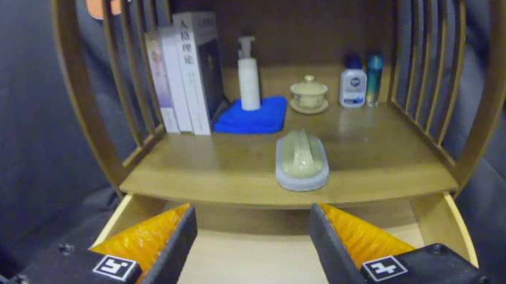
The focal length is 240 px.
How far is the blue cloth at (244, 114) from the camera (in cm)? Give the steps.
Physical size ≈ 13.3 cm
Edges: (220, 114), (284, 114)
Apparent size = 284 - 220 = 64 px
Distance from the camera = focal length · physical size / apparent size = 240 · 13.3 / 64 = 49.9 cm
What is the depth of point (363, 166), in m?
0.332
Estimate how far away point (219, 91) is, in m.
0.539
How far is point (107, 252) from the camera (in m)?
0.072
